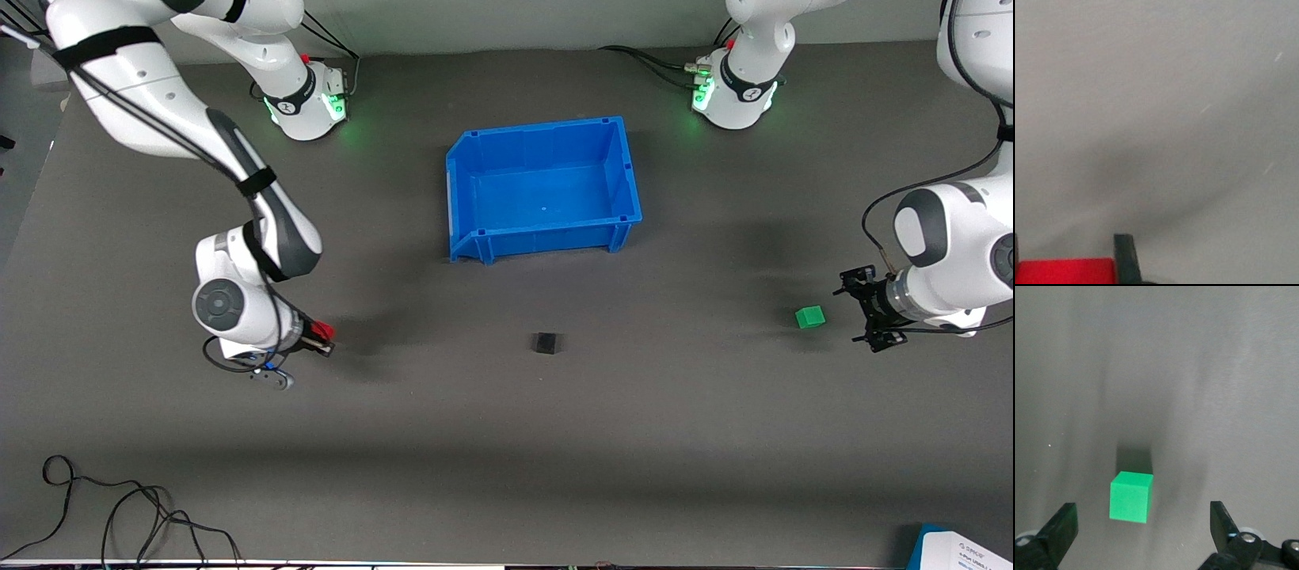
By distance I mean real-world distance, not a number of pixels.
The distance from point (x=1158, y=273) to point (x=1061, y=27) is 0.134m.
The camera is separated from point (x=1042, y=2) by 0.178m.
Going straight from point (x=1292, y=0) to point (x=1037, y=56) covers 0.122m.
